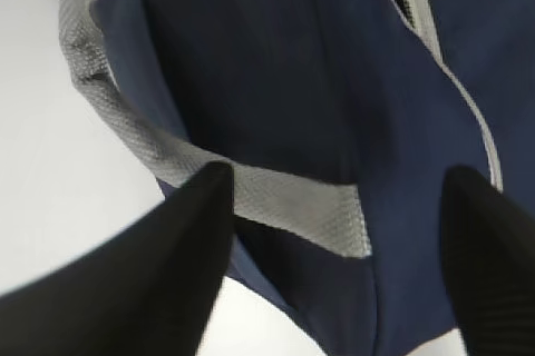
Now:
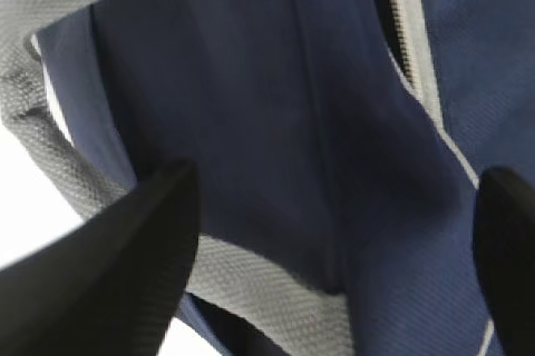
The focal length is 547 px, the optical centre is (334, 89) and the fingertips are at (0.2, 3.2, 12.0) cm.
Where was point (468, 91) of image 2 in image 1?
[462, 23]
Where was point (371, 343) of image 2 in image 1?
[379, 218]
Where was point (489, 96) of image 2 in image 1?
[482, 28]
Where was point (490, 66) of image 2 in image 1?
[482, 1]
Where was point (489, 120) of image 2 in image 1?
[483, 49]
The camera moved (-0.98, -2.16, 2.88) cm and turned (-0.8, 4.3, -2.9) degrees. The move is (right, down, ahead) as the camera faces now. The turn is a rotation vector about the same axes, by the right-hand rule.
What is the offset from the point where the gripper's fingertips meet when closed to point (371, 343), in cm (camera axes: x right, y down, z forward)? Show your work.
Match in image 1: (379, 218)
Lens distortion: small
With the camera's turn undone = (379, 218) rotated by (0.8, -4.3, 2.9) degrees = (331, 211)
Shift in y = 211 - 343 = -132 px
Pixels from centre = 211 - 89 = 122 px
Depth = (focal length * move down - pixels from centre * move ahead) / shift = (547 * (-2.16) - 122 * 2.88) / (-132) = (-1181.52 - 351.36) / (-132) = -1532.88 / (-132) = 11.6 cm
Right of the camera = (x - centre x) * depth / focal length = (371 - 334) * 11.6 / 547 = 0.8 cm
Down from the camera = (y - centre y) * depth / focal length = (343 - 89) * 11.6 / 547 = 5.4 cm
From the fingertips = (right, down, depth) - fingertips = (0.8, 5.4, 11.6) - (0.2, 3.2, 12.0) = (0.6, 2.2, -0.4) cm
Between the fingers? no
